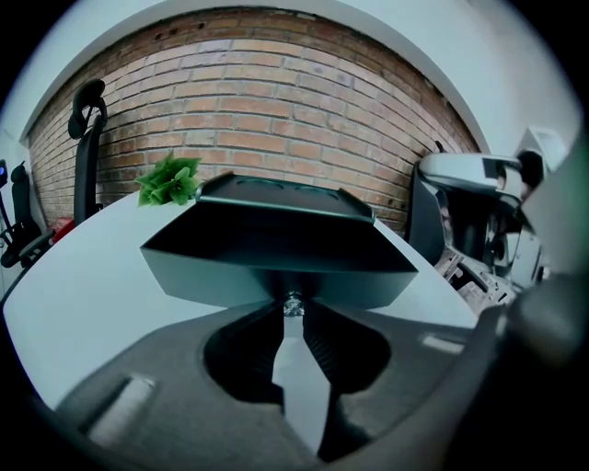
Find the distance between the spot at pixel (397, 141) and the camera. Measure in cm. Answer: Approximately 43.8 centimeters.
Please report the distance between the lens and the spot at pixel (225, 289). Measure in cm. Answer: Estimated at 10.5 centimeters.
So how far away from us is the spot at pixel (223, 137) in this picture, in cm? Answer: 36.6 centimeters or so.
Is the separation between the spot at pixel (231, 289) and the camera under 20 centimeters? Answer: Yes
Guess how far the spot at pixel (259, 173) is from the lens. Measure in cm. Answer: Its depth is about 45.1 centimeters.
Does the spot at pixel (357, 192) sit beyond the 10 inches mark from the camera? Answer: Yes
